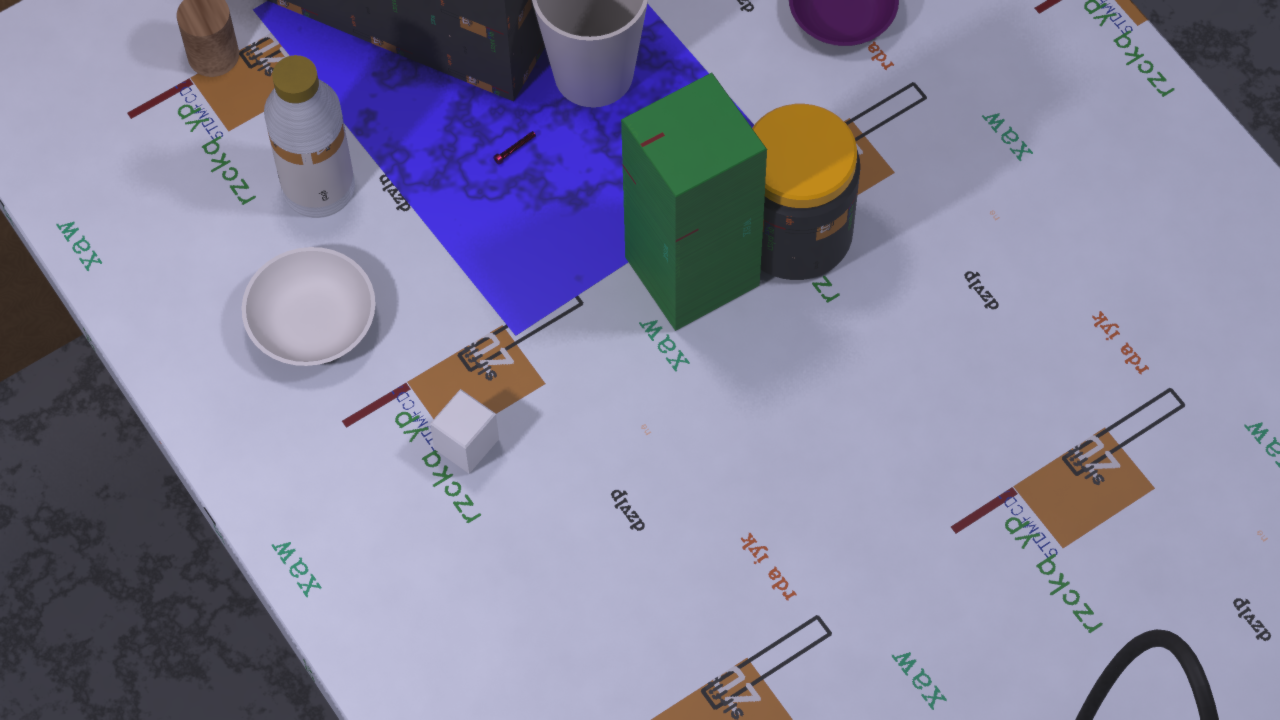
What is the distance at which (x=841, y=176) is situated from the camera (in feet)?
6.55

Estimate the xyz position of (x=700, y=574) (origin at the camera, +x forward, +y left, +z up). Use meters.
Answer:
(1.996, -0.040, -0.144)

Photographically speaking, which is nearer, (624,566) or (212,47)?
(624,566)

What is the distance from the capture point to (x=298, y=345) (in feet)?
6.79

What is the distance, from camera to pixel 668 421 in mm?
2046

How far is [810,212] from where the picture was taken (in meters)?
2.01

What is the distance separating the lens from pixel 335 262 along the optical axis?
2083 mm

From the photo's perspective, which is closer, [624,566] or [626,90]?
[624,566]

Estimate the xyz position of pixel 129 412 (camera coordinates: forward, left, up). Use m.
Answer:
(3.047, 0.522, -0.054)

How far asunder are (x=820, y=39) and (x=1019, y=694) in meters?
0.51

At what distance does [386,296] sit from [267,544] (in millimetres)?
202

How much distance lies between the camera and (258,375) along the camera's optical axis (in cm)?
206.5

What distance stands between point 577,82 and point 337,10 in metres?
0.19

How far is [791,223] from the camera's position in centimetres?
201.5

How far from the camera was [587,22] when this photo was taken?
2.16m

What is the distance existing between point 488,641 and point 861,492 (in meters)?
0.27
